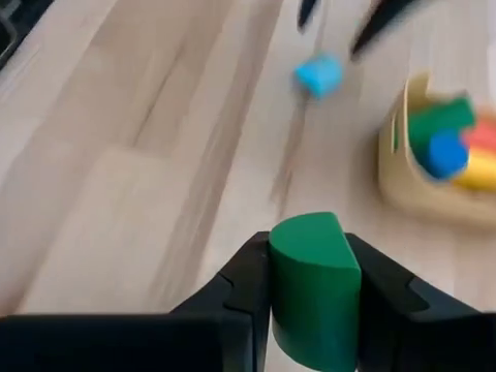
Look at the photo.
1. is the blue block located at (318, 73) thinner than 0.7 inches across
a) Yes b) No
b
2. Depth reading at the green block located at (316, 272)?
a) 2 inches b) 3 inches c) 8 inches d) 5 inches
b
